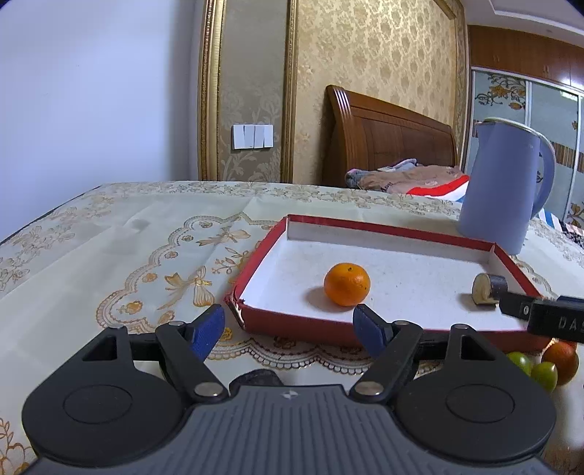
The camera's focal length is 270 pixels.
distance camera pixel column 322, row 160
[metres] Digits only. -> 1.299
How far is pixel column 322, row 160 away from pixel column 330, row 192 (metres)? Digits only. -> 0.727
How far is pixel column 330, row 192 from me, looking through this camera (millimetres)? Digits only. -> 634
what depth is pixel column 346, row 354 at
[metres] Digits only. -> 0.202
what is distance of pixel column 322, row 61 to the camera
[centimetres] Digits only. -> 109.1
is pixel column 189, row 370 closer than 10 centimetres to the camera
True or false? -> True
